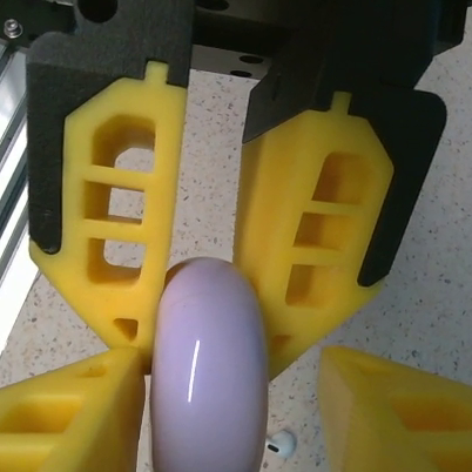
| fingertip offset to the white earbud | 1 inch to the right, 8 inches down and 5 inches forward |
